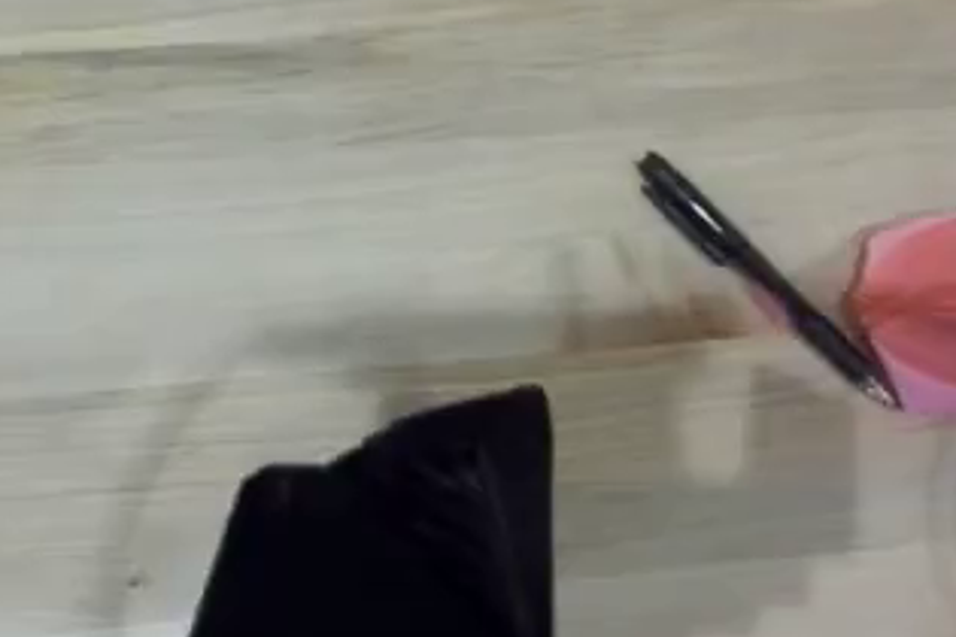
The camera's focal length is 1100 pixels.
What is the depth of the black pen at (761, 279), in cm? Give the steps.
Actual size ≈ 14.6 cm
Edge pixels: (638, 162), (896, 406)
Size in the image = √((896 - 638)² + (406 - 162)²) = 355 px
Distance from the camera = focal length × actual size / size in the image = 1100 × 14.6 / 355 = 45.2 cm
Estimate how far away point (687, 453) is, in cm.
45.1
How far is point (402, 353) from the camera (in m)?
0.45
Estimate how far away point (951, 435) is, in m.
0.46
